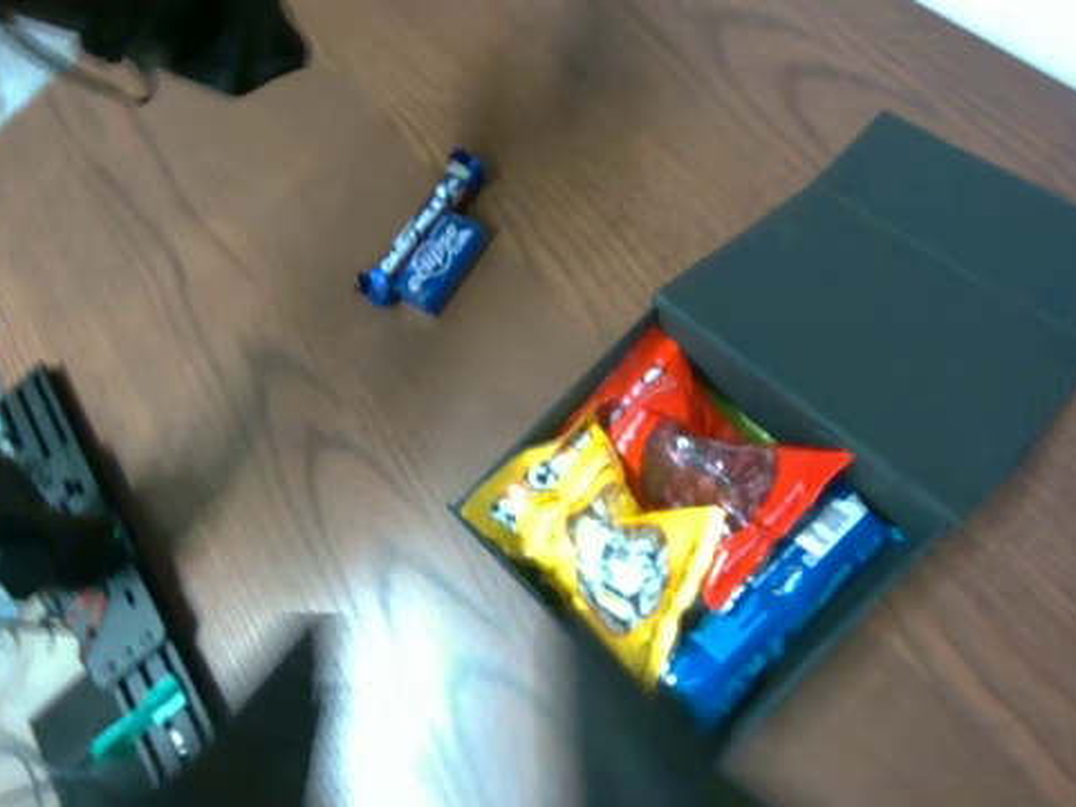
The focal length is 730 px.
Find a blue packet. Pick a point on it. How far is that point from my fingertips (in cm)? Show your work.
Where the fingertips would meet: pixel (435, 666), depth ≈ 9.5 cm
Blue packet: pixel (729, 648), depth ≈ 39.8 cm
Forward = object depth - fingertip depth = 39.8 - 9.5 = 30.3 cm
Right of the fingertips ≈ 16.1 cm
Down from the fingertips ≈ 10.2 cm
Straight-line distance = √(forward² + right² + down²) = √(30.3² + 16.1² + 10.2²) = 35.8 cm
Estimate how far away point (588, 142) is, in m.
0.591
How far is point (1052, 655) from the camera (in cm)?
39.9
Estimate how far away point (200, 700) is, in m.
0.522
